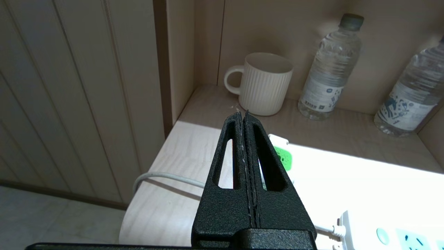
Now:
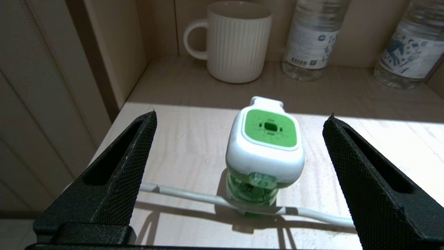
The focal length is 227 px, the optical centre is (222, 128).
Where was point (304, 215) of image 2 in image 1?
hidden
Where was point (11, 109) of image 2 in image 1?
[79, 108]
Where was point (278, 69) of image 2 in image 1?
[294, 107]
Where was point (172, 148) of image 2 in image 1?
[209, 159]
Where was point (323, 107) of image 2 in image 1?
[324, 143]
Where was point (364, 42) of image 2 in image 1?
[368, 94]
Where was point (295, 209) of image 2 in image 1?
hidden
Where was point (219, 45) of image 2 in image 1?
[250, 87]
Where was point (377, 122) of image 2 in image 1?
[365, 161]
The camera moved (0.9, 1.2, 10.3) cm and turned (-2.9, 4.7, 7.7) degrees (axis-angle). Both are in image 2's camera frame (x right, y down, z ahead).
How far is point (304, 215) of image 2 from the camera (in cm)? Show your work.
Same point in image 1: hidden, so can't triangulate
Depth: about 18.5 cm
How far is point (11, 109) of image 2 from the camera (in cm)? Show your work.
Same point in image 1: (79, 108)
Lens distortion: small
Without the rotation = (79, 108) rotated by (2.9, -4.7, -7.7) degrees = (49, 117)
Disparity in x = 49 - 11 = 38 px
Pixels from centre = 49 - 222 = -173 px
Depth = (focal length * move right - pixels from centre * move ahead) / disparity = (227 * 0.9 - (-173) * 10.3) / 38 = (204.3 - (-1781.9)) / 38 = 1986.2 / 38 = 52.3 cm
